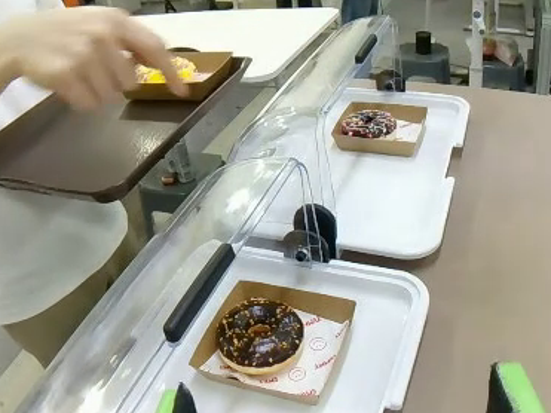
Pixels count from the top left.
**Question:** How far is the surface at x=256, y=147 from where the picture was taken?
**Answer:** Measured from the camera, the surface at x=256, y=147 is 581 mm away.

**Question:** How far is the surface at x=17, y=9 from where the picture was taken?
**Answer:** Measured from the camera, the surface at x=17, y=9 is 596 mm away.

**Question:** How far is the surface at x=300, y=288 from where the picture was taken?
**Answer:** Measured from the camera, the surface at x=300, y=288 is 625 mm away.

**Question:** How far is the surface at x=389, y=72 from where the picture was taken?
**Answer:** Measured from the camera, the surface at x=389, y=72 is 964 mm away.

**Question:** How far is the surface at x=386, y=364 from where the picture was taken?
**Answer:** Measured from the camera, the surface at x=386, y=364 is 528 mm away.

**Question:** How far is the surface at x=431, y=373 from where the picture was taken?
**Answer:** Measured from the camera, the surface at x=431, y=373 is 518 mm away.

